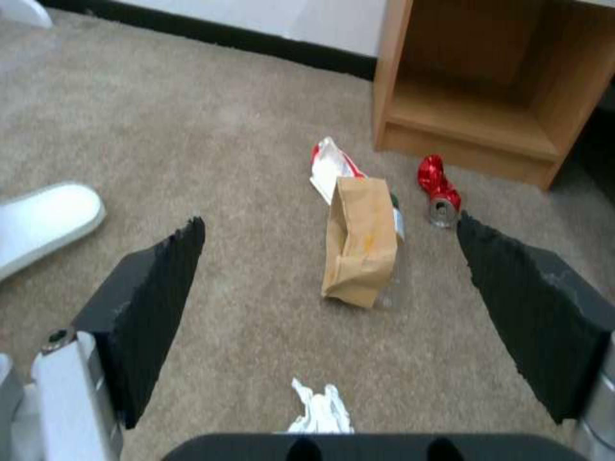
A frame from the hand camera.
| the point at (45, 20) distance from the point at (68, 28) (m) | 0.061 |
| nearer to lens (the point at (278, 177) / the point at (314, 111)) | point at (278, 177) |
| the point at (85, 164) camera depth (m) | 0.561 |
